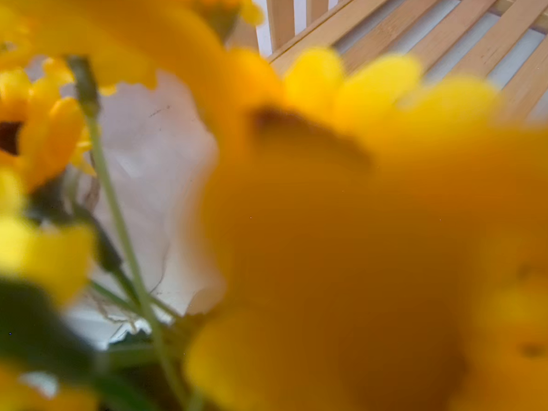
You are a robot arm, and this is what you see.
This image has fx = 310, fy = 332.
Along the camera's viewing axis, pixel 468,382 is 0.070 m out.
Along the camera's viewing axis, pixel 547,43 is 0.209 m out.
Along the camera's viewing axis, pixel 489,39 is 0.221 m out.
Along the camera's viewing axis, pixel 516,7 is 0.228 m out.
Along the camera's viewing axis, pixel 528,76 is 0.199 m out.
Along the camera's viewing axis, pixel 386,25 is 0.242 m out.
